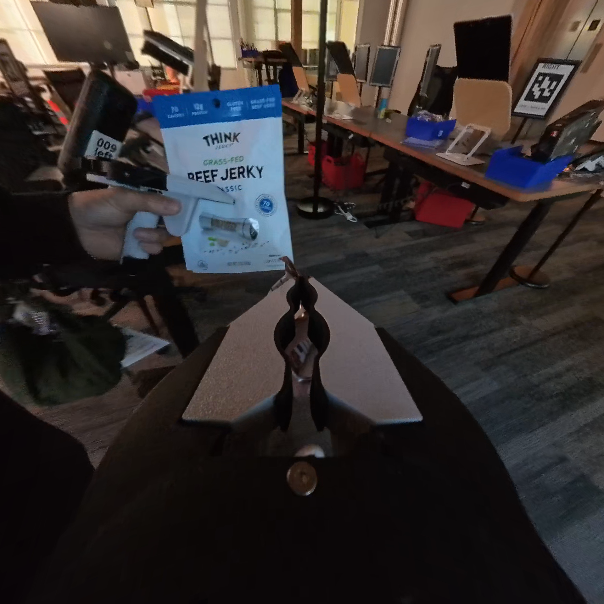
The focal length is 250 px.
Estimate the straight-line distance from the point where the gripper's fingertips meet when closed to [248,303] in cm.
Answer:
149.9

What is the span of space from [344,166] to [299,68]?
1304 mm

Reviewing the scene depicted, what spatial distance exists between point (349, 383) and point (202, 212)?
10.67 inches

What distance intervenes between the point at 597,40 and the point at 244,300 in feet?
22.513

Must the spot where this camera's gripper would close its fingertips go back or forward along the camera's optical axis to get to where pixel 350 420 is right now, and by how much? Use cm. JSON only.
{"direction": "back", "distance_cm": 8.6}

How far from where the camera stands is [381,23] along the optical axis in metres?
4.988

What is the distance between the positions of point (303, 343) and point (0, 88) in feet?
8.985

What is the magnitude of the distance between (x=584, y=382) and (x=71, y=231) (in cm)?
197.9

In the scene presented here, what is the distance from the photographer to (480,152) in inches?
58.24

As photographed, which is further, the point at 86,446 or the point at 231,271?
the point at 86,446

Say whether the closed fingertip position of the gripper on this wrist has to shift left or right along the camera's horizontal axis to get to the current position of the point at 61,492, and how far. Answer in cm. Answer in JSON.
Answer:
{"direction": "left", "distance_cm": 25.7}

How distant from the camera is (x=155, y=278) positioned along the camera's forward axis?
807mm

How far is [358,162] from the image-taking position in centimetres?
285.8

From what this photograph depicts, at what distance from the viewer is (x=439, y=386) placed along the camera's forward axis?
7.3cm

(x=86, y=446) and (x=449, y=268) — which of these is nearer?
(x=86, y=446)

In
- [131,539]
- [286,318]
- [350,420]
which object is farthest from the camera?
[286,318]

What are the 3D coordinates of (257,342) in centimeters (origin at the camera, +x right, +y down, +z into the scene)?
(-1.5, 1.4, 8.8)

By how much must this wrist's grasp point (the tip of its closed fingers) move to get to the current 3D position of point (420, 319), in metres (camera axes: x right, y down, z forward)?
(0.723, 0.123, 1.391)

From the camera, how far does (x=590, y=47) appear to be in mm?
4030

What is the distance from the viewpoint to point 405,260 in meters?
1.988

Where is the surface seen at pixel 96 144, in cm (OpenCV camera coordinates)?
(-22.2, -17.0, 27.3)

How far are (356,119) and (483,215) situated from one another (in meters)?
1.580

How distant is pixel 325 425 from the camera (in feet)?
0.246

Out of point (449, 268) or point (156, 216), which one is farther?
point (449, 268)

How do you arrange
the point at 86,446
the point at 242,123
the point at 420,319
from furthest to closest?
the point at 420,319 > the point at 86,446 > the point at 242,123

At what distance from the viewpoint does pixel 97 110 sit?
25.9 cm

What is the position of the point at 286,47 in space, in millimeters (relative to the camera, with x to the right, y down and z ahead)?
(-167, -2774, 2767)
